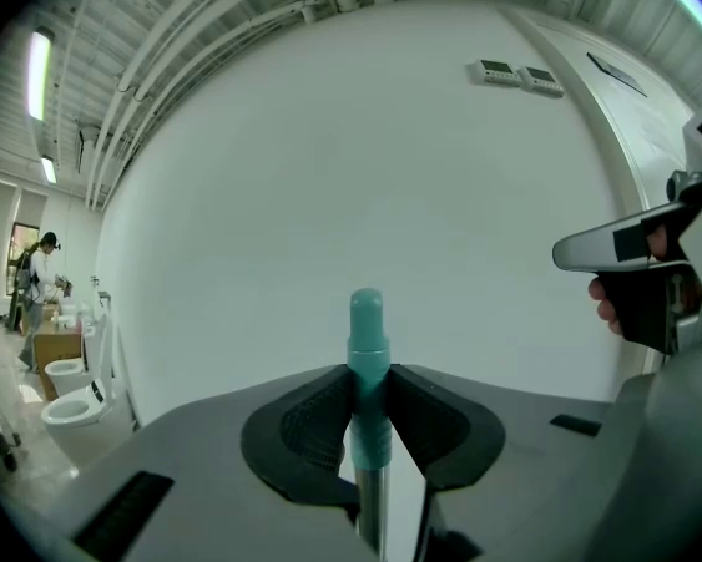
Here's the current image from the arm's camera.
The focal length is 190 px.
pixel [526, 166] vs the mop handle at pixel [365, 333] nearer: mop handle at pixel [365, 333]
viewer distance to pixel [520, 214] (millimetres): 204
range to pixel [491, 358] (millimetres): 208
